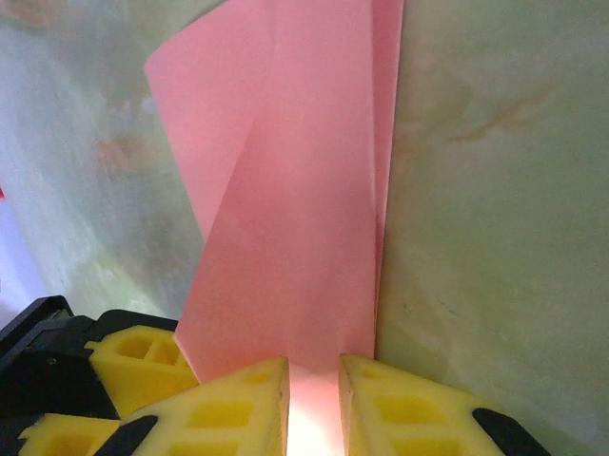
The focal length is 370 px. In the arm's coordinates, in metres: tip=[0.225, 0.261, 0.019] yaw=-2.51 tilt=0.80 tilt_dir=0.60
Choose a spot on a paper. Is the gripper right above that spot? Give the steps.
Paper: pixel (273, 92)
Where the gripper would land: (314, 373)
Gap right in the picture: about -0.010 m
Gap up in the picture: about 0.066 m
Picture right, in the arm's axes = (cos(yaw), sin(yaw)) = (cos(-2.51), sin(-2.51)) = (-0.807, -0.590)
Picture up, in the arm's axes = (-sin(yaw), cos(yaw)) = (0.590, -0.807)
Move = gap right * picture right + gap up * picture up = -0.010 * (-0.807, -0.590) + 0.066 * (0.590, -0.807) = (0.047, -0.047) m
Goal = tip + move = (0.225, 0.261) + (0.047, -0.047) = (0.272, 0.214) m
Length of the move = sqrt(0.047^2 + (-0.047)^2) = 0.066 m
Lined up (within 0.02 m)? 0.066 >= 0.02, so no
